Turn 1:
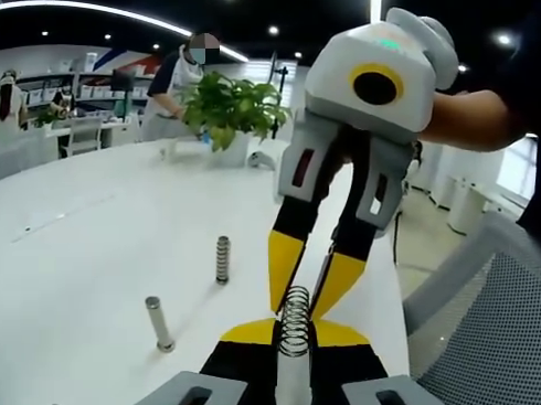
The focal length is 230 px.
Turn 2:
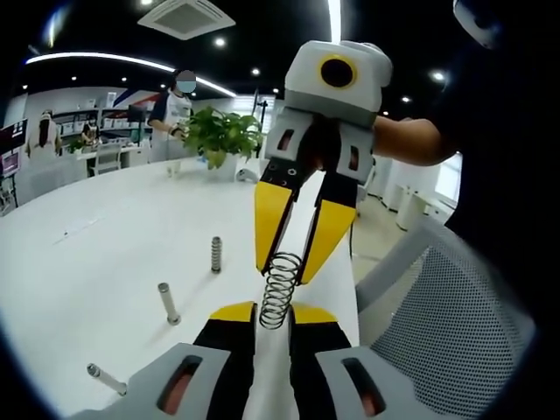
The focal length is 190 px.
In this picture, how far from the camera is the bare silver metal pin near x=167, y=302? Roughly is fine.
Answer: 149 mm.
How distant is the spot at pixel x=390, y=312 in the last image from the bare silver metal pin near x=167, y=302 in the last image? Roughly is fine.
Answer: 291 mm.
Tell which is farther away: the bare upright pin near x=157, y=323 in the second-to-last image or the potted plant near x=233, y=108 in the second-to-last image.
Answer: The potted plant.
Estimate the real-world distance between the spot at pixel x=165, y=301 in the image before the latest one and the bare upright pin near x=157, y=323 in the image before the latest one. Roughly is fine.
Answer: 68 mm.
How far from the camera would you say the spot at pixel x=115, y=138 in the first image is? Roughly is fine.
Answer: 2311 mm.
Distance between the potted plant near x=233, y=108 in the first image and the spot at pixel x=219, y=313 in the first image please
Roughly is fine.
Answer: 651 mm.
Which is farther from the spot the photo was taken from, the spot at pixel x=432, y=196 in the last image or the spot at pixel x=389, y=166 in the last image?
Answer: The spot at pixel x=389, y=166 in the last image.
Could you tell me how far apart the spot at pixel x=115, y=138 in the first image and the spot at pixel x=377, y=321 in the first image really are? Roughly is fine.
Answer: 3052 mm.
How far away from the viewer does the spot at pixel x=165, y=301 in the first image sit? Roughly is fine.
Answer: 210 mm.
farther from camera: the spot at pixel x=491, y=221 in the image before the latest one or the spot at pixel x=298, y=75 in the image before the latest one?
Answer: The spot at pixel x=298, y=75 in the image before the latest one.
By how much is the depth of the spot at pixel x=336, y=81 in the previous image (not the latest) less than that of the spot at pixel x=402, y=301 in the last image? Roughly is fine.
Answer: 93 mm.
